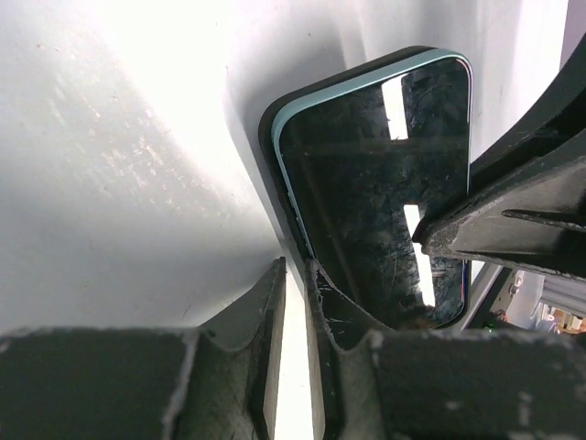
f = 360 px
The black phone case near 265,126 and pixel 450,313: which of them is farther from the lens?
pixel 450,313

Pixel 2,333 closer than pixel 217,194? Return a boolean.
true

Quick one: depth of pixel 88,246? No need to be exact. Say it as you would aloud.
ninety-six millimetres

